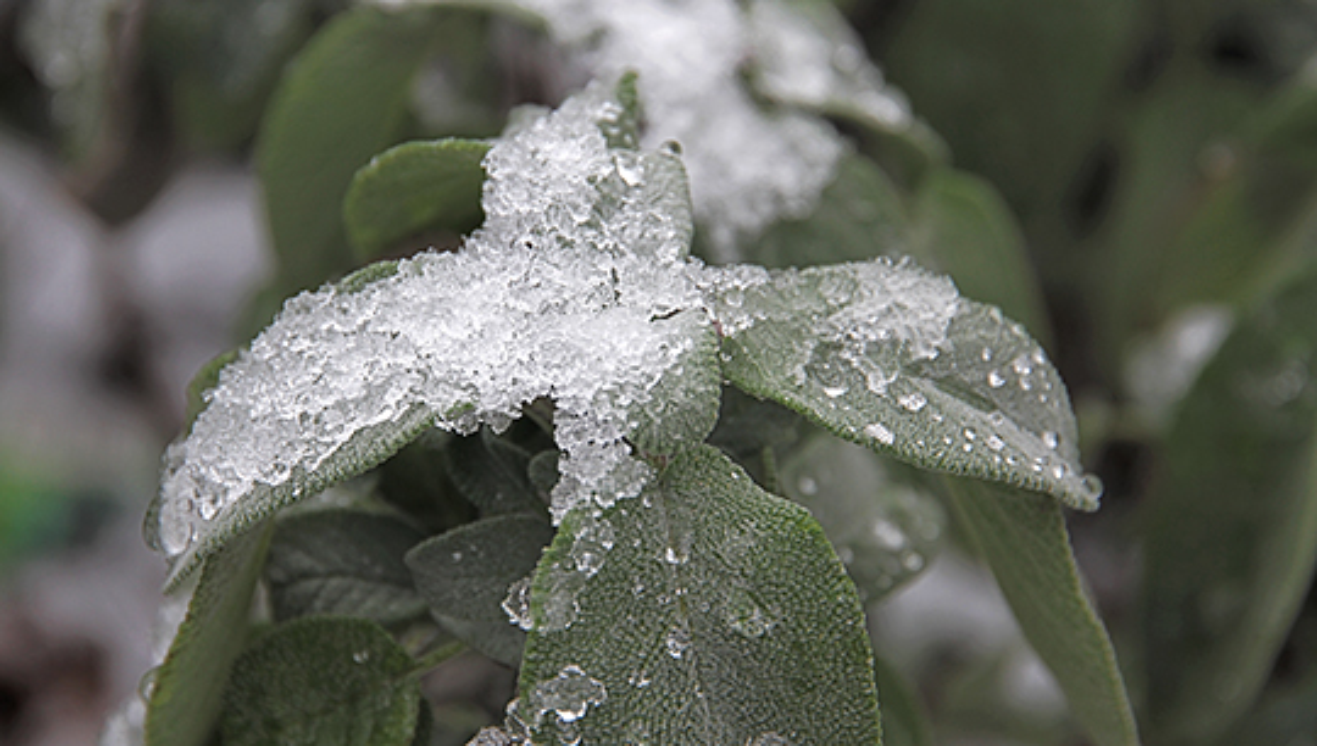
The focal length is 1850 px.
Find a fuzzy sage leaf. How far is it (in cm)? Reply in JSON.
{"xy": [906, 369], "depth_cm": 18.0}
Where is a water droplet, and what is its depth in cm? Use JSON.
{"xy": [567, 696], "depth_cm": 16.2}
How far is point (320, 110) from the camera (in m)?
0.241
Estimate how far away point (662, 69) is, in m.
0.240
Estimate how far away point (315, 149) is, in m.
0.244
